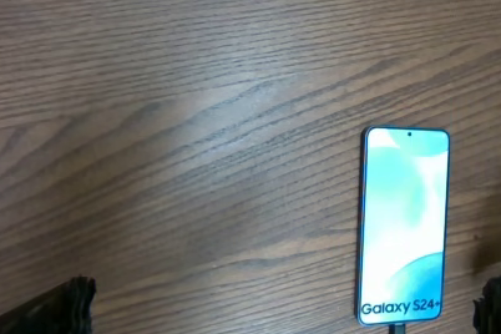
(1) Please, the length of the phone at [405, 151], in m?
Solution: 0.157 m
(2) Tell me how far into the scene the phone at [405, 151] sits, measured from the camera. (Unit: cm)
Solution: 32.1 cm
